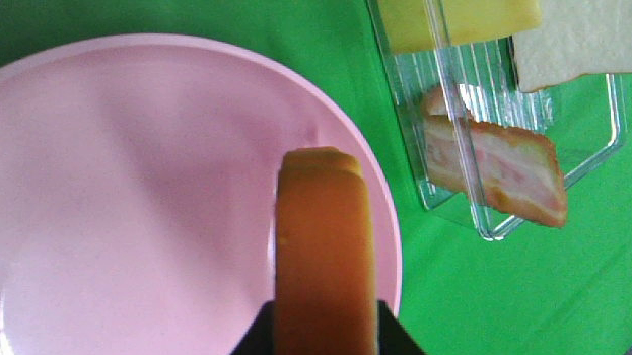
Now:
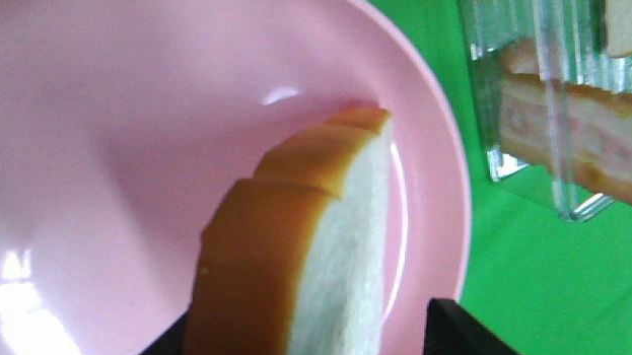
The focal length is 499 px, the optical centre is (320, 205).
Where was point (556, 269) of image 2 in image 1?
[494, 286]
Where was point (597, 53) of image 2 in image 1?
[512, 90]
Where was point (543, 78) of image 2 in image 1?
[451, 118]
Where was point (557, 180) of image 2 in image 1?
[473, 203]
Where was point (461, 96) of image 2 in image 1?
[390, 135]
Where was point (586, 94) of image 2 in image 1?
[485, 129]
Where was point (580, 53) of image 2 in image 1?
[496, 91]
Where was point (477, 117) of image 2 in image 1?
[406, 152]
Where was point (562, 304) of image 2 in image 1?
[504, 319]
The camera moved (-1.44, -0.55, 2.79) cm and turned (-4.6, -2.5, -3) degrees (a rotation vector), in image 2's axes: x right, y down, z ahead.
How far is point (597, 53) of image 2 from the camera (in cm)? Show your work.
Same point in image 1: (512, 90)
Lens distortion: small
Corrected for the turn = (512, 90) rotated by (4.6, 2.5, 3) degrees = (549, 56)
Disparity in x = 549 - 597 = -48 px
Pixels from centre = 549 - 320 = 229 px
Depth = (focal length * move right - pixels from centre * move ahead) / disparity = (499 * (-1.44) - 229 * 2.79) / (-48) = (-718.56 - 638.91) / (-48) = -1357.47 / (-48) = 28.3 cm
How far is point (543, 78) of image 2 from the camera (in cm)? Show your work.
Same point in image 1: (451, 118)
Lens distortion: small
Corrected for the turn = (451, 118) rotated by (4.6, 2.5, 3) degrees = (483, 82)
Disparity in x = 483 - 543 = -60 px
Pixels from centre = 483 - 320 = 163 px
Depth = (focal length * move right - pixels from centre * move ahead) / disparity = (499 * (-1.44) - 163 * 2.79) / (-60) = (-718.56 - 454.77) / (-60) = -1173.33 / (-60) = 19.6 cm
